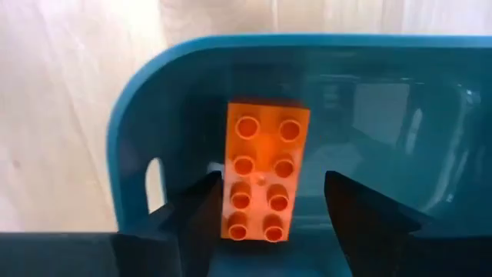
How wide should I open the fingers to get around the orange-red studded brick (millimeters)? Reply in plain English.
That'd be about 30 millimetres.
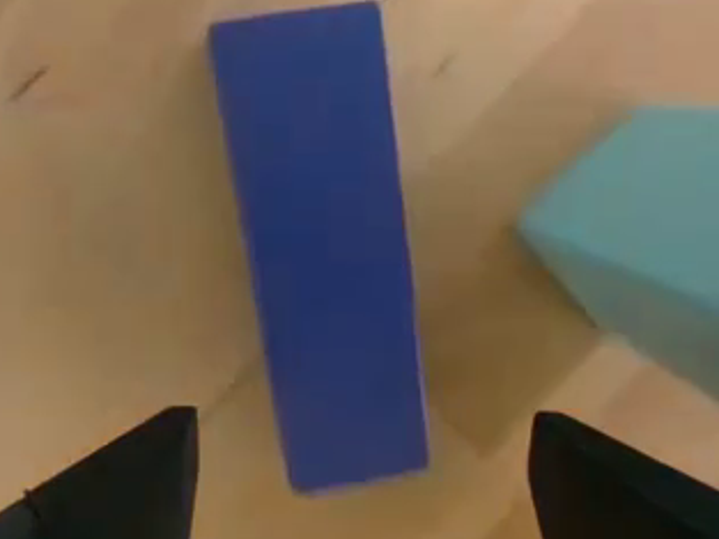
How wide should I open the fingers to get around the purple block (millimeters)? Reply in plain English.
That'd be about 26 millimetres.
